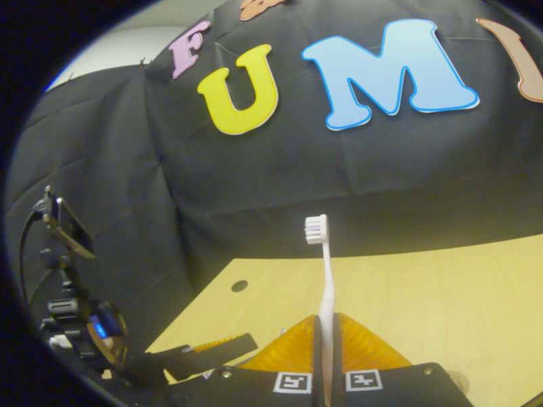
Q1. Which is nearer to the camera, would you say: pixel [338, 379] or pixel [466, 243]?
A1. Pixel [338, 379].

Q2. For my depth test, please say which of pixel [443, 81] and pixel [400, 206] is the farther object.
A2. Pixel [400, 206].

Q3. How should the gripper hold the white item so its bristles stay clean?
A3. By the handle, without touching the bristles

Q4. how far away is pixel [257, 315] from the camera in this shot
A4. Roughly 43.3 cm.

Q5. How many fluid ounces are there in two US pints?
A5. There are 32 US fluid ounces in two US pints.

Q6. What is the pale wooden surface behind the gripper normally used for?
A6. Putting things on or working at

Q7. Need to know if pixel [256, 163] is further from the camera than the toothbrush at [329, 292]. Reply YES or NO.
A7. YES.

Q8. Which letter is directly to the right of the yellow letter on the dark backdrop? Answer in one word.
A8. M

